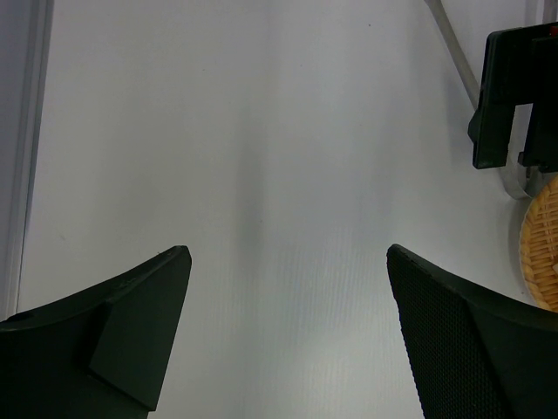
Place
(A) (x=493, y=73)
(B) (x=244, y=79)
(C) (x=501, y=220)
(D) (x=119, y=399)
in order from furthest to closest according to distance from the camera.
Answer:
(B) (x=244, y=79) → (C) (x=501, y=220) → (A) (x=493, y=73) → (D) (x=119, y=399)

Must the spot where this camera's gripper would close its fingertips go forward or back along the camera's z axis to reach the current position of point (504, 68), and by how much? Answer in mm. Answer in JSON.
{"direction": "forward", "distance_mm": 79}

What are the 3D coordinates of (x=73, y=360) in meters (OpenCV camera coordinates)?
(-0.046, 0.033, 0.074)

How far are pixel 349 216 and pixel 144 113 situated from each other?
252mm

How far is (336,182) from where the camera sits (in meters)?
0.35

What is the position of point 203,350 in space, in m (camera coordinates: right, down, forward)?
(-0.082, 0.145, 0.350)

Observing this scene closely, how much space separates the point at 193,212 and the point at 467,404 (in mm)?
317

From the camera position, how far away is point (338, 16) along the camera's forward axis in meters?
0.36

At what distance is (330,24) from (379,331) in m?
0.32

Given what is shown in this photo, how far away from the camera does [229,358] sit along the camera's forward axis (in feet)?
1.13

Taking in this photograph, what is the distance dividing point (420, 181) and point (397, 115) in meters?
0.07

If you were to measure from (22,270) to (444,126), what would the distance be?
0.48 m

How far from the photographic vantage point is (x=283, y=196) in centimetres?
35.2

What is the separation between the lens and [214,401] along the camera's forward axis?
344 mm

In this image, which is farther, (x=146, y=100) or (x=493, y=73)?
(x=146, y=100)

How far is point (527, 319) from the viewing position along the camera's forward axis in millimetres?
70

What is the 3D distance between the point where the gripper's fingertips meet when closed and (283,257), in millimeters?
200

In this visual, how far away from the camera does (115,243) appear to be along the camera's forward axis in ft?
1.22

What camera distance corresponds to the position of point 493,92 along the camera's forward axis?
238 millimetres

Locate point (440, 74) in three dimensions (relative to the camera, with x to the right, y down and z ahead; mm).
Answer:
(159, -137, 342)

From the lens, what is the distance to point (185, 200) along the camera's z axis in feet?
1.20

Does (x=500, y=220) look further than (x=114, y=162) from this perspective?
No

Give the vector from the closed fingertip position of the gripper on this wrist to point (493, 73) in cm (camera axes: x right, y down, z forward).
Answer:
(14.4, -11.3, 8.2)

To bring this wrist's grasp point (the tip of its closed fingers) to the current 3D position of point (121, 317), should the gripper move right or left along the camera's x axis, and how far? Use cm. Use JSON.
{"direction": "left", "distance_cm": 4.6}

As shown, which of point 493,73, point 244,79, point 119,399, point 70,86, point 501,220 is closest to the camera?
point 119,399

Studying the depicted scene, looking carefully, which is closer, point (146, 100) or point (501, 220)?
point (501, 220)

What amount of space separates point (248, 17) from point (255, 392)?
0.40 m
